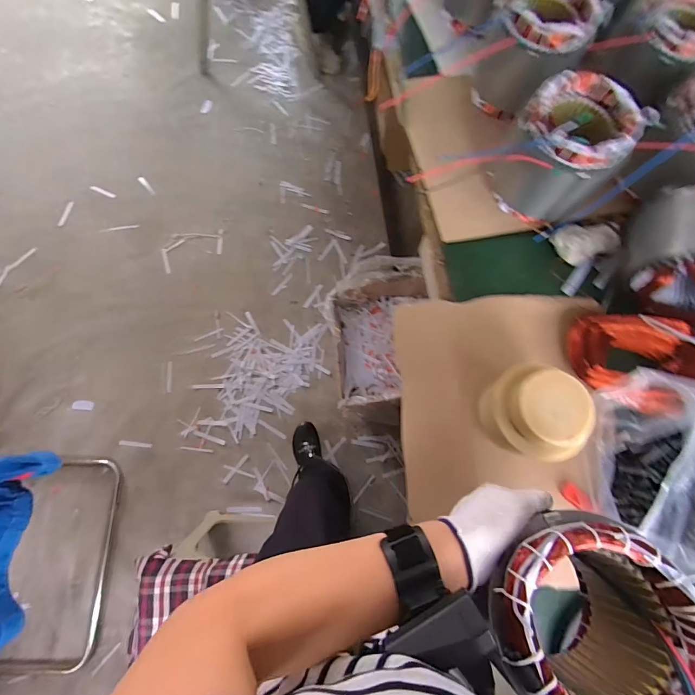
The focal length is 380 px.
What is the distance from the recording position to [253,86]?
1.828m

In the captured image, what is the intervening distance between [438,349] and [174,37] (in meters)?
2.334

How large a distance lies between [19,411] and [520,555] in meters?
1.694

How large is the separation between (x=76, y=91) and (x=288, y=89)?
1022 mm

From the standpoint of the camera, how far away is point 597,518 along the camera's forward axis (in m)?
0.315

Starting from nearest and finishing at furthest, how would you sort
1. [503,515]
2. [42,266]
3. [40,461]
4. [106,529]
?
[503,515] < [40,461] < [106,529] < [42,266]

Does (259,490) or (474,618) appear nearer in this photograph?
(474,618)

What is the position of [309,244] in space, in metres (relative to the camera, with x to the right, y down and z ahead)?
(-0.157, -0.424, 1.547)

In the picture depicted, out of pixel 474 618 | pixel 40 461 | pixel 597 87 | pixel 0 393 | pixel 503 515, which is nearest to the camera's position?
pixel 474 618

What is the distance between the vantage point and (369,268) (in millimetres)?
1258

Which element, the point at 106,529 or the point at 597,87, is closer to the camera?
the point at 597,87

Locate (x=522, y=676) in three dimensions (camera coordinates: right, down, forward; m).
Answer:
(0.122, 0.230, 0.263)

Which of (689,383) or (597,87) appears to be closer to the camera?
(689,383)

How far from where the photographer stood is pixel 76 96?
1.801 metres

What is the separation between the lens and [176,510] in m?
1.281

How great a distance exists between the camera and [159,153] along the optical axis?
1.679 meters

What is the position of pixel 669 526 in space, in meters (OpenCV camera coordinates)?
(0.374, 0.208, 0.438)

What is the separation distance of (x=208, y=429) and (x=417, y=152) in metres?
1.105

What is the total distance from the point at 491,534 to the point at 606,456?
31.3 cm

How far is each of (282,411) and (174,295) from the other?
63.9 centimetres

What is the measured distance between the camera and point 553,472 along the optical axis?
540 millimetres

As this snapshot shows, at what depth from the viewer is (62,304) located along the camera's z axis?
1.484 m

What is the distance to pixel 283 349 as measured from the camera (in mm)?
1409
